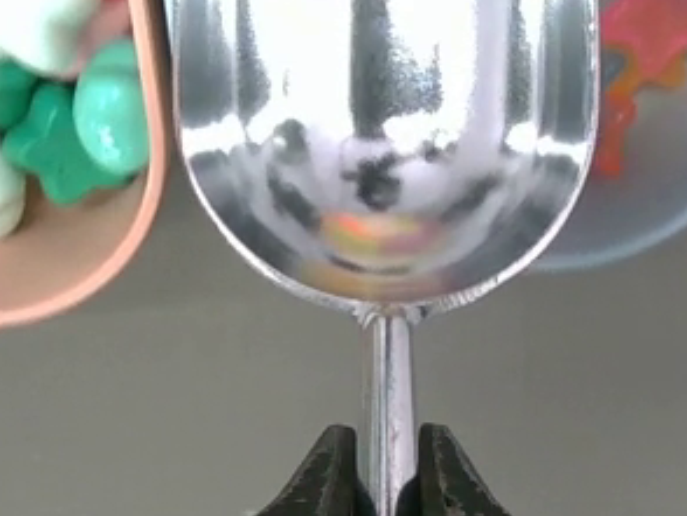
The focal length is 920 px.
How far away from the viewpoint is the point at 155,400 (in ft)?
0.766

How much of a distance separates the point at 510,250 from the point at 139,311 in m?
0.127

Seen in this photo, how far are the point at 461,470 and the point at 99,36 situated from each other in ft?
0.320

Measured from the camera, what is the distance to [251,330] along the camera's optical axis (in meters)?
0.224

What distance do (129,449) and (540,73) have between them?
0.168m

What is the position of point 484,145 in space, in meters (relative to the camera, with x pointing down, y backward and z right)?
(-0.014, -0.113, 0.018)

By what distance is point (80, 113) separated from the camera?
0.166 meters

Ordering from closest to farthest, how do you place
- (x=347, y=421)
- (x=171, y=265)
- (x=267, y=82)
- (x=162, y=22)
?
(x=267, y=82) < (x=162, y=22) < (x=171, y=265) < (x=347, y=421)

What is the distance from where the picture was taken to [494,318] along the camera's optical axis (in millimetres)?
223

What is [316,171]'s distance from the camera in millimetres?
112

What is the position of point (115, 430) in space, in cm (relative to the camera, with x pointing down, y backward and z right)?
(4.5, -23.8, -5.8)

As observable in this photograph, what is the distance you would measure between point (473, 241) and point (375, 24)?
0.029m

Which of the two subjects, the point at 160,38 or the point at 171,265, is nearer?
the point at 160,38

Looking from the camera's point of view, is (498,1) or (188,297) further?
(188,297)

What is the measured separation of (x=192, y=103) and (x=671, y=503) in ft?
0.670

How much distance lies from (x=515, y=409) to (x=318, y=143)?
14.5 centimetres

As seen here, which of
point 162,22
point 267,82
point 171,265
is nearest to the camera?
point 267,82

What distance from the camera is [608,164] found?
174 mm

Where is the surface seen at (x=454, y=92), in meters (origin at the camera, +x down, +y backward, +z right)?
(-0.020, -0.113, 0.014)

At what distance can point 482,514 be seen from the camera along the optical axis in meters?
0.106

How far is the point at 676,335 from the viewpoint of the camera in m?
0.227

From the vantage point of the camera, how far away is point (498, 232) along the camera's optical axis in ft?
0.373
